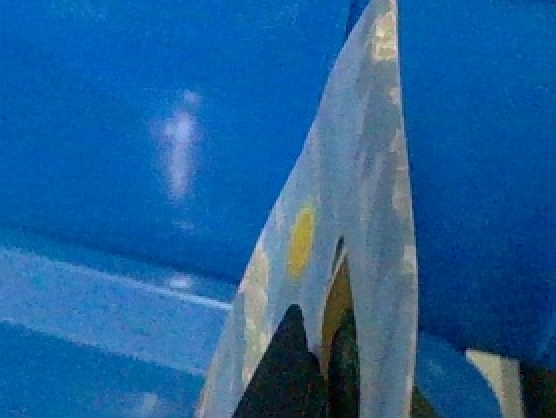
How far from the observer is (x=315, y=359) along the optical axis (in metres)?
0.087

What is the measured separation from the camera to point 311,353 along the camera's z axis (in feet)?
0.286

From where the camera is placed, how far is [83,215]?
30.2 centimetres

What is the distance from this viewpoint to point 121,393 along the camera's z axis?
30.0 cm

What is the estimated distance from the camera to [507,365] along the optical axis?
0.335 meters

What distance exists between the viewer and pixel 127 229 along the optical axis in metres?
0.301

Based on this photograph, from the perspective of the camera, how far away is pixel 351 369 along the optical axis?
8.5 centimetres

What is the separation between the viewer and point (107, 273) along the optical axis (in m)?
0.310

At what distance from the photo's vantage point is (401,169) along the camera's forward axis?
0.087 metres
